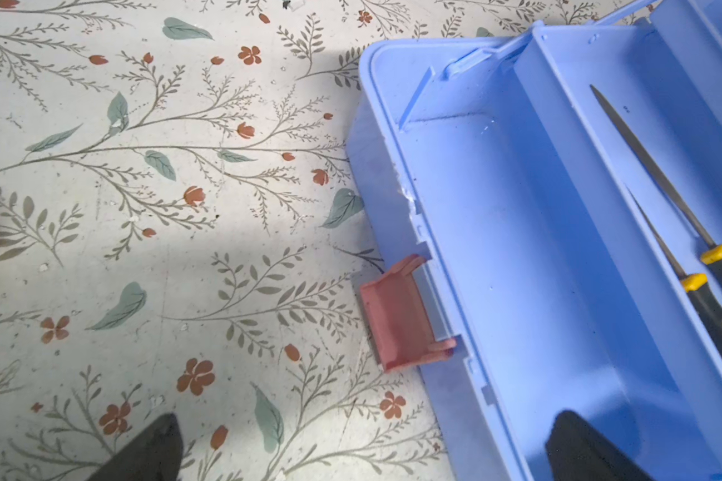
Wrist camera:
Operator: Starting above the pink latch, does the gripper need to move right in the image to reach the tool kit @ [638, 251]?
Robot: Yes.
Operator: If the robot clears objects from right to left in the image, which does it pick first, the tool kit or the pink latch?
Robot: The tool kit.
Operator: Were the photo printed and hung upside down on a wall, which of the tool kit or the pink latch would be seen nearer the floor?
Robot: The tool kit.
